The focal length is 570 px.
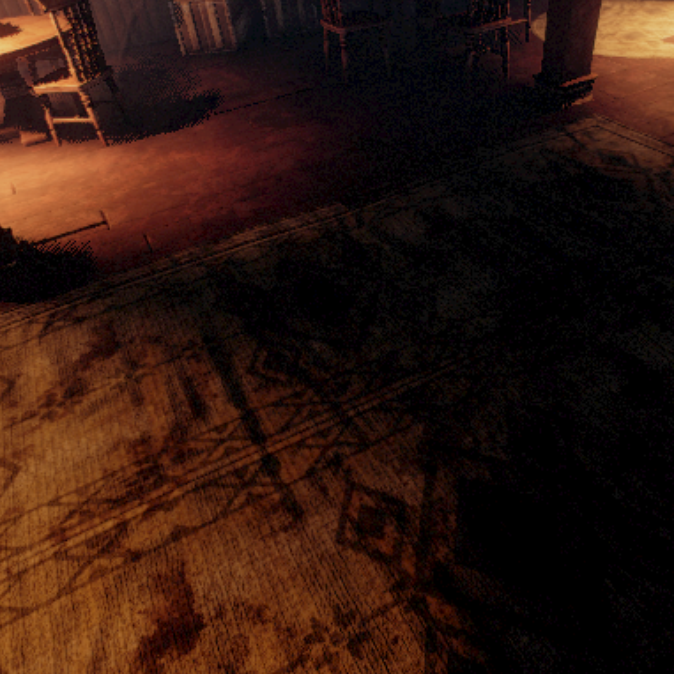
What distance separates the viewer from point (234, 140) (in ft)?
15.9

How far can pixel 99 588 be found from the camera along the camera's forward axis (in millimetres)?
1998

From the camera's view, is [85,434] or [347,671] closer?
[347,671]

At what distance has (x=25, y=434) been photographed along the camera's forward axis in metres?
2.59

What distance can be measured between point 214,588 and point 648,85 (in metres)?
5.19

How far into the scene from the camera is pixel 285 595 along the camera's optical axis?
1.88 m

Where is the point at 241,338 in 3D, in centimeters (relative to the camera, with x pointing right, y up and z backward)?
(-47, -1, -286)

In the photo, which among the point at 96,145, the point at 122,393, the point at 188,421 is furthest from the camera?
the point at 96,145

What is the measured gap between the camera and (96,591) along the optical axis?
199cm

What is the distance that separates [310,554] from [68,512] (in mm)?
975

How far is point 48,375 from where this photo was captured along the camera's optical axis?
2.85 m

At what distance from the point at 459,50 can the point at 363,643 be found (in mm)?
5862

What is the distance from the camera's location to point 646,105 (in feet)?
14.6

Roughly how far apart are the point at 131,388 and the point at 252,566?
1127 millimetres

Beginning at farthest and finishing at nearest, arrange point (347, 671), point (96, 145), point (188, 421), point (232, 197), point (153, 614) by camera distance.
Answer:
1. point (96, 145)
2. point (232, 197)
3. point (188, 421)
4. point (153, 614)
5. point (347, 671)

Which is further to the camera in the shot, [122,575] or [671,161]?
[671,161]

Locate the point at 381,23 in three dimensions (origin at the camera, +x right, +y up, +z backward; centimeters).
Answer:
(43, 293, -527)

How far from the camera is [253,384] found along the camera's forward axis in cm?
261

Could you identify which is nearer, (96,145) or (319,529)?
(319,529)

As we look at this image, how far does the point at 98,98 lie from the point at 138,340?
14.0ft

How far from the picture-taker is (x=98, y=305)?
3224 mm

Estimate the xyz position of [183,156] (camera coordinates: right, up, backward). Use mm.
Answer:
(-1240, 1474, -4722)

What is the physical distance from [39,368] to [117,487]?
3.12 ft
